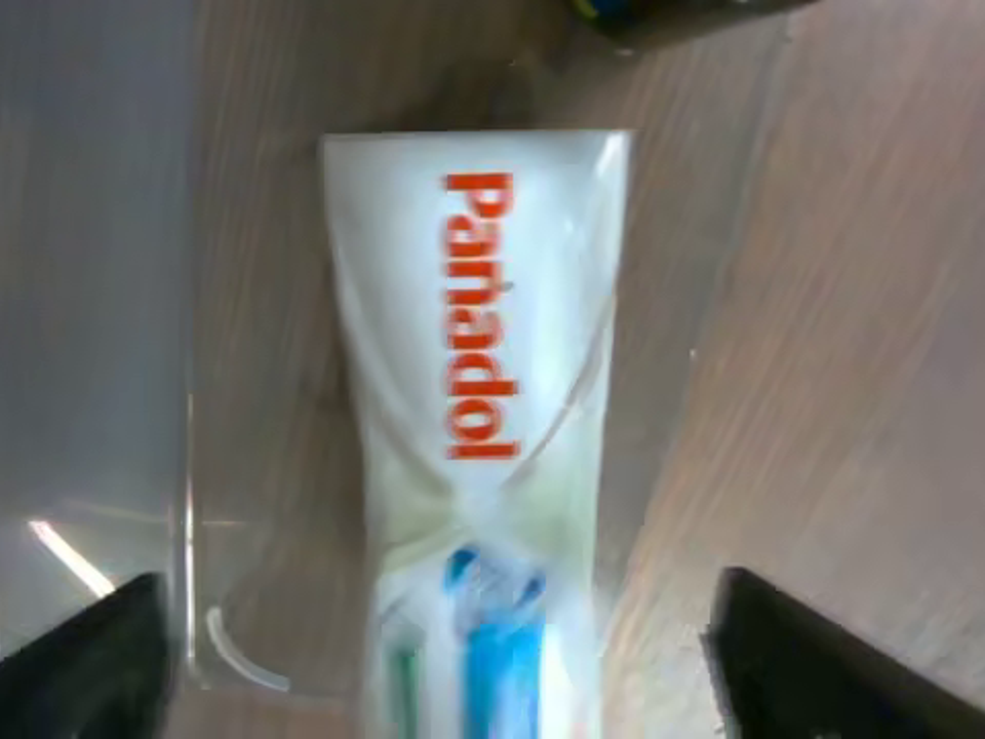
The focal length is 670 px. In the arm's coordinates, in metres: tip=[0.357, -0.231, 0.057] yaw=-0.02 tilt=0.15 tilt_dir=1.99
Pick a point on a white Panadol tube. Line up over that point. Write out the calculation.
White Panadol tube: pixel (477, 216)
Spot straight below the gripper: (455, 502)
Offset right in the picture ~ 0.002 m
Offset up in the picture ~ 0.052 m
Picture right, in the arm's axes = (cos(yaw), sin(yaw)) = (cos(-0.02), sin(-0.02)) = (1.000, -0.020)
Picture up, in the arm's axes = (-sin(yaw), cos(yaw)) = (0.020, 1.000)
Move = offset right * picture right + offset up * picture up = 0.002 * (1.000, -0.020) + 0.052 * (0.020, 1.000) = (0.003, 0.052) m
Goal = tip + move = (0.357, -0.231) + (0.003, 0.052) = (0.360, -0.179) m
Length of the move = sqrt(0.003**2 + 0.052**2) = 0.052 m
Lined up before the move (within 0.02 m)? 0.052 >= 0.02, so no
